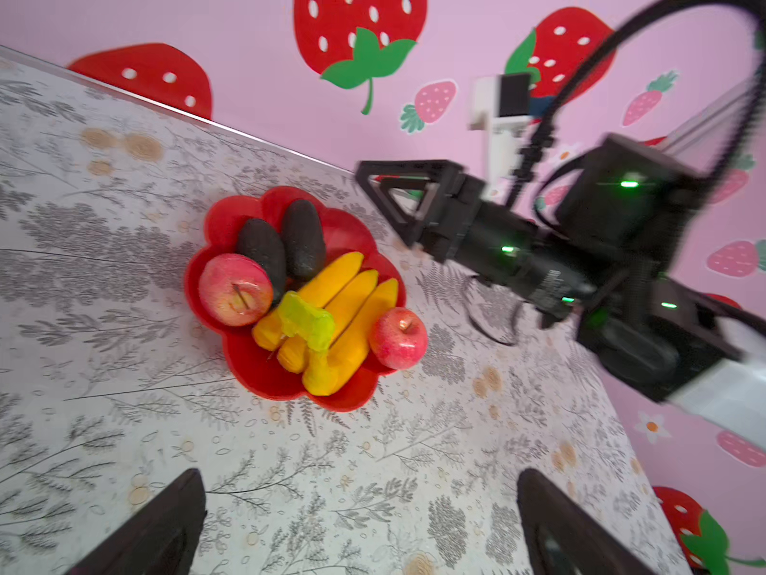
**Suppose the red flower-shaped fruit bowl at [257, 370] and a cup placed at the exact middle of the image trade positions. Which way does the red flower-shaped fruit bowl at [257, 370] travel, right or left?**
right

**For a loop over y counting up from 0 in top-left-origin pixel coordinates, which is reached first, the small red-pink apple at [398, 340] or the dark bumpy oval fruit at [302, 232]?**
the dark bumpy oval fruit

